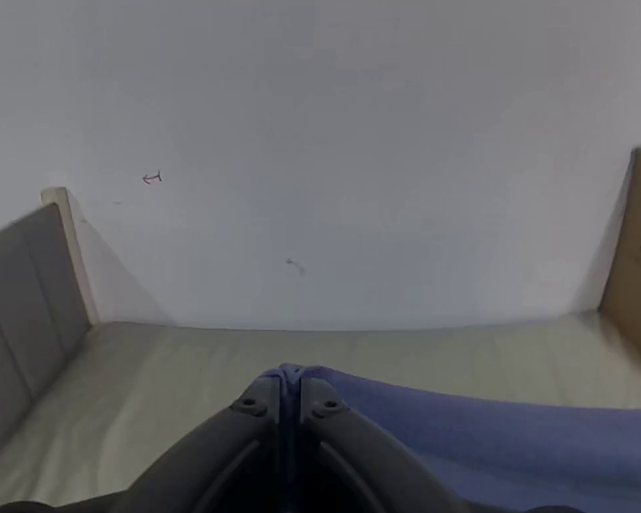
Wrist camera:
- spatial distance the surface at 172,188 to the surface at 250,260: 25.9 centimetres
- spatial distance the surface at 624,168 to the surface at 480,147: 47.4 centimetres
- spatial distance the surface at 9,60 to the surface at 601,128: 157.4 centimetres
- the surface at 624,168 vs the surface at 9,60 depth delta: 13.1 centimetres
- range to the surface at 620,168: 80.7 centimetres
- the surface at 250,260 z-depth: 91.5 centimetres
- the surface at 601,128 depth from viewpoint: 76.5 centimetres
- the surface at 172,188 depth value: 83.9 centimetres
